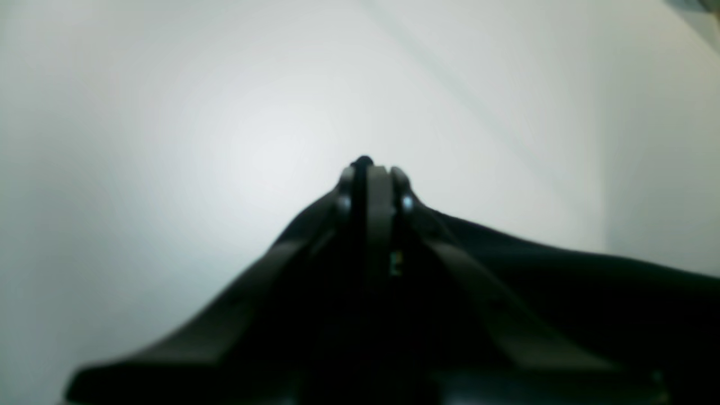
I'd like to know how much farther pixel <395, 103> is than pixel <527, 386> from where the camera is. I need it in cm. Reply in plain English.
Close to 20.0 cm.
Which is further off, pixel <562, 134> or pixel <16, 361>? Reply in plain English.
I think pixel <562, 134>.
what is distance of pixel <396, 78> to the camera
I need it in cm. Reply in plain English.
Roughly 24.3 cm from the viewpoint.
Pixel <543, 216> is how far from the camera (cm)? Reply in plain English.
24.4 cm, roughly.
